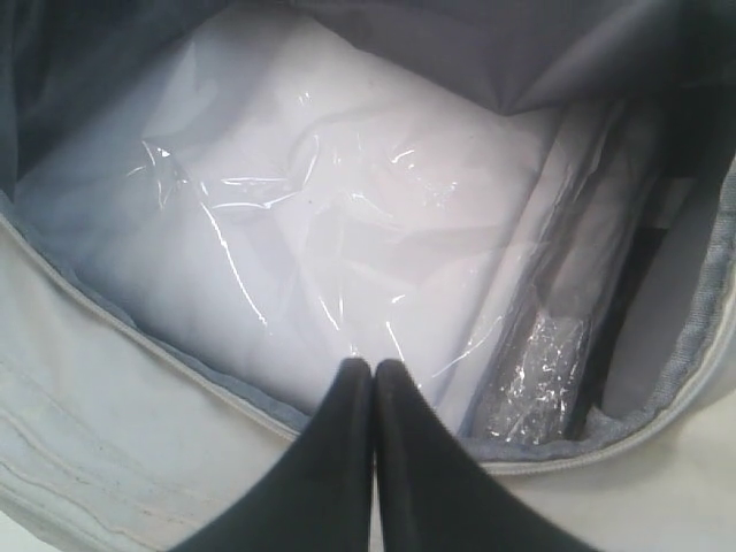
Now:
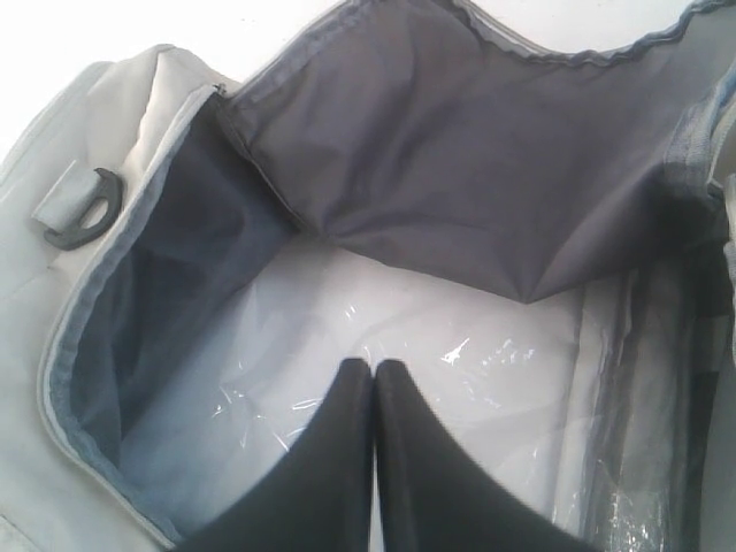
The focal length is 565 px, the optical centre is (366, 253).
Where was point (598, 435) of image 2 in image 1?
[538, 261]
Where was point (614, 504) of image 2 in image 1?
[538, 325]
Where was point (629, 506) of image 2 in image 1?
[552, 329]
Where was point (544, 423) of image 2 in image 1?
[488, 242]
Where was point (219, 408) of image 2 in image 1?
[138, 165]
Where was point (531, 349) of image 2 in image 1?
[492, 168]
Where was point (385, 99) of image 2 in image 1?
out of view
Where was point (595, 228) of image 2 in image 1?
[613, 30]
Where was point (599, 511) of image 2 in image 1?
[521, 329]
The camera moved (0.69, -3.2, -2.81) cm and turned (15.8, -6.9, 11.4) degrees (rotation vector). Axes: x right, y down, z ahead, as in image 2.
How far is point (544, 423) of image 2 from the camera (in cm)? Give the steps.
In image 1: (488, 242)
Lens distortion: small
With the camera's turn undone = (488, 242) rotated by (-15.8, 6.9, -11.4) degrees = (577, 369)
Shift in y = 369 - 423 = -54 px
Pixels from centre = 369 - 253 = 116 px
Depth = (focal length * move down - pixels from centre * move ahead) / shift = (565 * (-3.2) - 116 * (-2.81)) / (-54) = (-1808 - (-325.96)) / (-54) = -1482.04 / (-54) = 27.4 cm
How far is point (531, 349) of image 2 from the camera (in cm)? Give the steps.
In image 1: (492, 168)
Lens distortion: small
With the camera's turn undone = (492, 168) rotated by (-15.8, 6.9, -11.4) degrees = (560, 293)
Shift in y = 293 - 349 = -56 px
Pixels from centre = 293 - 253 = 40 px
Depth = (focal length * move down - pixels from centre * move ahead) / shift = (565 * (-3.2) - 40 * (-2.81)) / (-56) = (-1808 - (-112.4)) / (-56) = -1695.6 / (-56) = 30.3 cm
